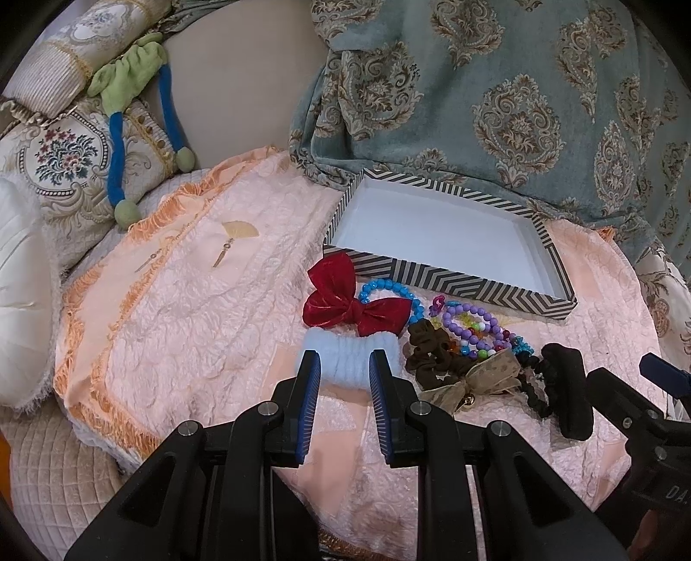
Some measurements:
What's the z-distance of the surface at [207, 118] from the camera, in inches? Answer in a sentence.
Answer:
The surface at [207, 118] appears at a camera distance of 21.2 inches.
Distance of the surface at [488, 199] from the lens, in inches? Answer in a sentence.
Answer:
The distance between the lens and the surface at [488, 199] is 15.7 inches.
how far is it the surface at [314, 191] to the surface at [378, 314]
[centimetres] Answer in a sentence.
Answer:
Going straight from the surface at [314, 191] to the surface at [378, 314] covers 29.1 centimetres.
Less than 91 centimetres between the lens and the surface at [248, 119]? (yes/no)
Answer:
yes
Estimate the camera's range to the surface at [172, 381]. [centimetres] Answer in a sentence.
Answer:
The surface at [172, 381] appears at a camera distance of 20.3 centimetres.
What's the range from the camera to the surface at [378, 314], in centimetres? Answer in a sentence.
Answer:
The surface at [378, 314] sits 24.7 centimetres from the camera.
